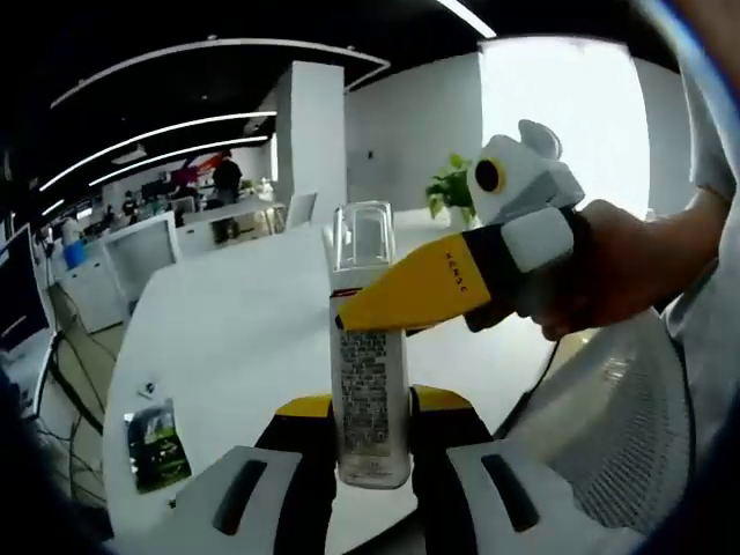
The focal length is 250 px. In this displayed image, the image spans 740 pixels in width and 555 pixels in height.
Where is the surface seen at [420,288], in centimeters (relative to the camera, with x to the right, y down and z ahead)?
(1.4, 0.3, 7.3)

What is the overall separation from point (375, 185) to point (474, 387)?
3.50 m

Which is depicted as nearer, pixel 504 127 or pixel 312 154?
pixel 504 127

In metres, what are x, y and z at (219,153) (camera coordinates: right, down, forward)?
(-3.666, -2.926, 4.396)

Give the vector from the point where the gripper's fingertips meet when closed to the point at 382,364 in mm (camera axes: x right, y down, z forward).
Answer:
(5, -20, -43)

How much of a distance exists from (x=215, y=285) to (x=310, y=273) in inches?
12.10

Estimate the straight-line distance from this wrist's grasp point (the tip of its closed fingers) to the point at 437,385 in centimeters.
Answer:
24.3

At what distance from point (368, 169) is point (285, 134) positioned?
4.564 ft

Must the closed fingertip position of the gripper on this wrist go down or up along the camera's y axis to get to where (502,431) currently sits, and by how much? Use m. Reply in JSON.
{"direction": "down", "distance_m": 0.147}

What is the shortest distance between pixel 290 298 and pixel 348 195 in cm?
358.9

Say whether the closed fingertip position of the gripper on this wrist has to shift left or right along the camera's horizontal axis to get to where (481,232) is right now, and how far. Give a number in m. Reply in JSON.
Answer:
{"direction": "right", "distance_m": 0.040}

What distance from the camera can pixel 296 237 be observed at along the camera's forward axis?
105.5cm

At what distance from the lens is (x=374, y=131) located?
3161 mm

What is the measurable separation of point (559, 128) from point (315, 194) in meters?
2.36

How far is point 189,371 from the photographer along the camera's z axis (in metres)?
0.32

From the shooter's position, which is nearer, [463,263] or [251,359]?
[463,263]

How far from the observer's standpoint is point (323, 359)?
38.1 cm

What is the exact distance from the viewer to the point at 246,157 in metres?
4.84

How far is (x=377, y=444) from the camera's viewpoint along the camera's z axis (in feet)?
0.24

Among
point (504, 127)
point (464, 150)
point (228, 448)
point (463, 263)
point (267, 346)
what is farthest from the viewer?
point (464, 150)

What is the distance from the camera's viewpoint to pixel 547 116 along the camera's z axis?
1.51 m

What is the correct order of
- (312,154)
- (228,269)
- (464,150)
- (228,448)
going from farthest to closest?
(312,154) → (464,150) → (228,269) → (228,448)

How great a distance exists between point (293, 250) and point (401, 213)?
32.65 inches

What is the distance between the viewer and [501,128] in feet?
6.38

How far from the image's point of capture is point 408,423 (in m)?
0.08

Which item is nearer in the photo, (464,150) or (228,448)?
(228,448)

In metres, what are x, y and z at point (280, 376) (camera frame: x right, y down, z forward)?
(-0.146, 0.154, 0.340)
